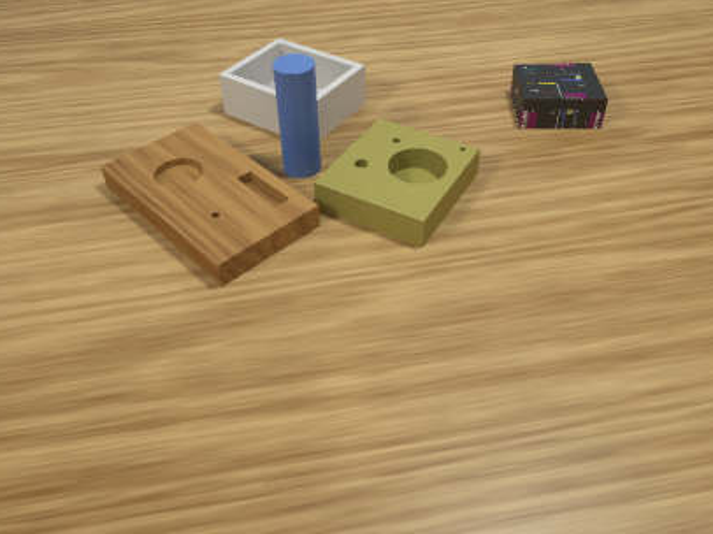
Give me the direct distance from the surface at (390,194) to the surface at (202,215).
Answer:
About 12.7 cm
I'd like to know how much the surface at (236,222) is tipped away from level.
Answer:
About 0°
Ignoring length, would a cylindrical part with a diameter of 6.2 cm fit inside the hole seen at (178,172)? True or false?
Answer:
False
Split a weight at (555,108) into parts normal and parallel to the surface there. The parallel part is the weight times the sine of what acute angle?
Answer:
About 88°
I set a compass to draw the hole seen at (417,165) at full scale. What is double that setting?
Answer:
About 4.3 cm
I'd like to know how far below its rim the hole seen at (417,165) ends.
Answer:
About 1.8 cm
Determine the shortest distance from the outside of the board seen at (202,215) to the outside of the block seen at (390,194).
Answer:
About 1.0 cm
